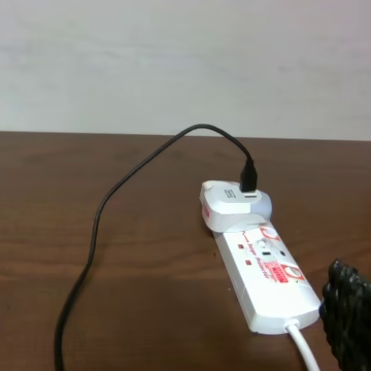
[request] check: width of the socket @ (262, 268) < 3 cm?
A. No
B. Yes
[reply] A
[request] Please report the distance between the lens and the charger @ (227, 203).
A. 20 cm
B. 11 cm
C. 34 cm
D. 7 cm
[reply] C
